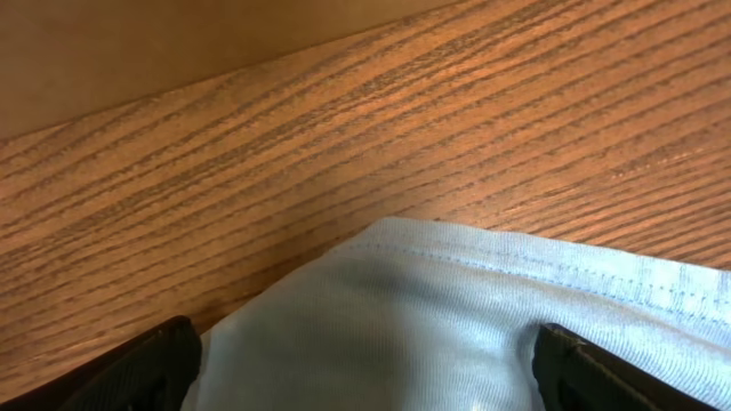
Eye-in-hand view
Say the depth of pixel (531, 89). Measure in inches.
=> Around 5 in.
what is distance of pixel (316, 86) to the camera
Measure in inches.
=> Around 5 in.
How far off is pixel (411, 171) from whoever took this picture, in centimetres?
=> Around 13 cm.
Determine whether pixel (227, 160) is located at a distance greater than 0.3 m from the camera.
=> No.
